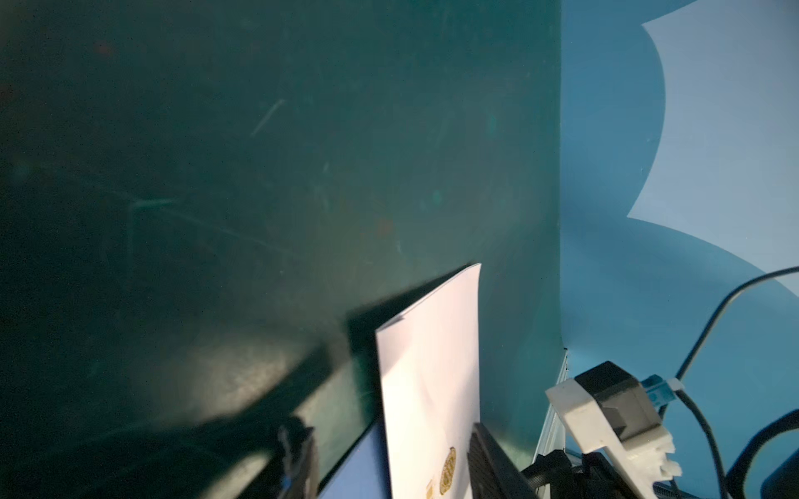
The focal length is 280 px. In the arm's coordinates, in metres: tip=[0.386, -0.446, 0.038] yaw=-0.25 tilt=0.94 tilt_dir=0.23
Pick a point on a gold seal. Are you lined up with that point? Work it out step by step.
Gold seal: pixel (447, 472)
Going straight down, the gripper lands at: (347, 405)
Error right in the picture: about 0.081 m
Error up in the picture: about -0.076 m
Picture right, in the arm's axes = (cos(yaw), sin(yaw)) = (cos(-0.25), sin(-0.25)) = (0.969, -0.247)
Picture up, in the arm's axes = (-sin(yaw), cos(yaw)) = (0.247, 0.969)
Move = error right * picture right + error up * picture up = 0.081 * (0.969, -0.247) + (-0.076) * (0.247, 0.969) = (0.060, -0.094) m
New position = tip + move = (0.386, -0.446) + (0.060, -0.094) = (0.446, -0.540) m
Length of the move = sqrt(0.060^2 + (-0.094)^2) = 0.112 m
Lined up (within 0.02 m)? 0.112 >= 0.02, so no
